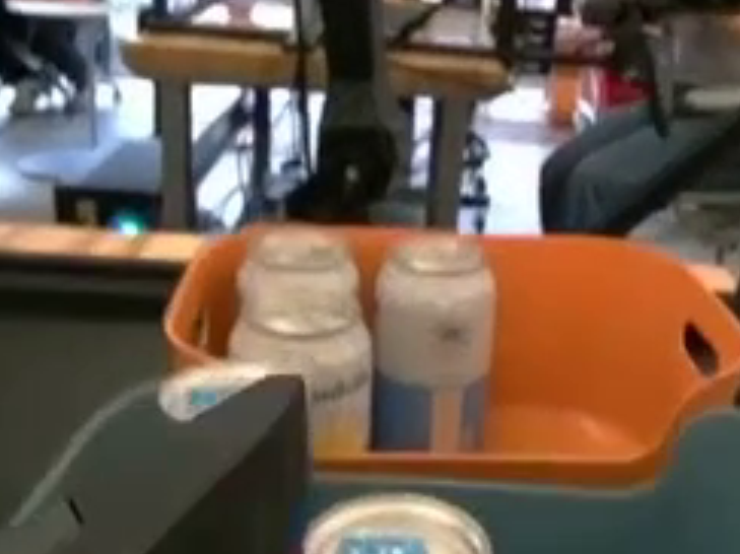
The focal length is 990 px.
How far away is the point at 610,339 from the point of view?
1.950 ft

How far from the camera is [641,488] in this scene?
0.419 meters

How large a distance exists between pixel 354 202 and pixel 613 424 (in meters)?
0.249

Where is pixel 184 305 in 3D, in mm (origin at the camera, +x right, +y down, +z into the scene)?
(-90, 14, 503)

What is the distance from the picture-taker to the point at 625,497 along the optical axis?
16.52 inches

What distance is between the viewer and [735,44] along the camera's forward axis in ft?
2.092

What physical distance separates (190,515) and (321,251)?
0.464 metres

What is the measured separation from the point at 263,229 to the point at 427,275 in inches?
4.25

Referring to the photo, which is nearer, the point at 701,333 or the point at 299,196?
the point at 701,333

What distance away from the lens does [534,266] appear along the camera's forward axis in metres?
0.594

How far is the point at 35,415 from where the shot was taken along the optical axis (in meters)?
0.628

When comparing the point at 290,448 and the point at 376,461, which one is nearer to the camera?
the point at 290,448

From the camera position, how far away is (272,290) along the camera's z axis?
0.519 meters

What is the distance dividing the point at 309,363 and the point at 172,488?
0.398m

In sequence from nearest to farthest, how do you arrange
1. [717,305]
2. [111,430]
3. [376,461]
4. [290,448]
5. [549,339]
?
[290,448] → [111,430] → [376,461] → [717,305] → [549,339]

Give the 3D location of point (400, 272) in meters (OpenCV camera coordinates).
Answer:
(0.018, -0.003, 0.533)

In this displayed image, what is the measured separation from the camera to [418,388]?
1.743ft

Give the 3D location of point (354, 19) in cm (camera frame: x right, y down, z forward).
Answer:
(-0.9, -18.2, 69.9)

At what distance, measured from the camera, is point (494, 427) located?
602 mm

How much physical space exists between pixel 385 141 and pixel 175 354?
29.3 cm

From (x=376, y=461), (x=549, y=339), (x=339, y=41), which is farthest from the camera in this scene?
(x=339, y=41)

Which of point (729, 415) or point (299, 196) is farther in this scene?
point (299, 196)
